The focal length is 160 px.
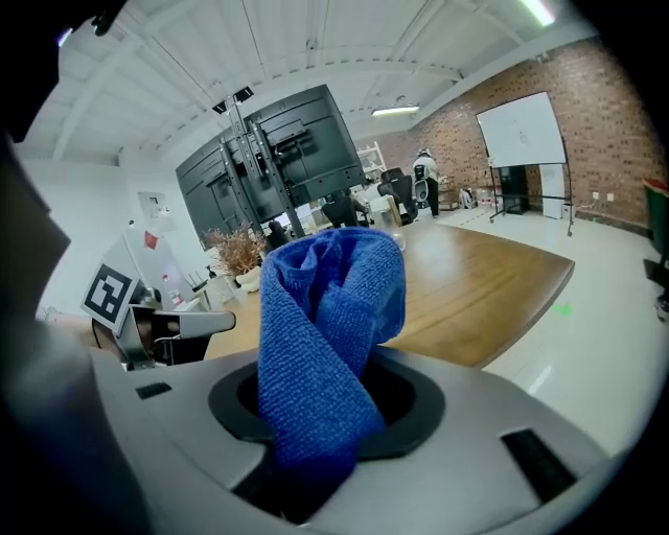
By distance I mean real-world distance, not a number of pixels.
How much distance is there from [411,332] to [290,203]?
75.3cm

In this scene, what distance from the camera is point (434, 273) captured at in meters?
0.280

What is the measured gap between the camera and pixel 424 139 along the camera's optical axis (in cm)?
298.9

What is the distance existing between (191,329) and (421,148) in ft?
16.494

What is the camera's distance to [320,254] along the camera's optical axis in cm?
9.4

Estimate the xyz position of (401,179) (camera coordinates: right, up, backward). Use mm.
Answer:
(966, 1220, -1939)

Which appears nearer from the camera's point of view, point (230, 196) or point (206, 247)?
point (230, 196)

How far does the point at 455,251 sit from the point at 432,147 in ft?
14.559

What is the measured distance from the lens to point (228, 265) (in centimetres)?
52.1

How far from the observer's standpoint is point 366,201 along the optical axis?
2416 mm

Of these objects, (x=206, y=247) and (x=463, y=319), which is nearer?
(x=463, y=319)

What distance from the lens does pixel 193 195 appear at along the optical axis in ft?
2.709

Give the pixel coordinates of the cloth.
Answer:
[325, 346]

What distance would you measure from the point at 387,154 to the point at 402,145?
0.529m

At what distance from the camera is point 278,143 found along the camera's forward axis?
0.666 metres

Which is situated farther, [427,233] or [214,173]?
[214,173]

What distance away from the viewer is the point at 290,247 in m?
0.102

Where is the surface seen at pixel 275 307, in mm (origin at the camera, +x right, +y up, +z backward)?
(-24, -18, -64)
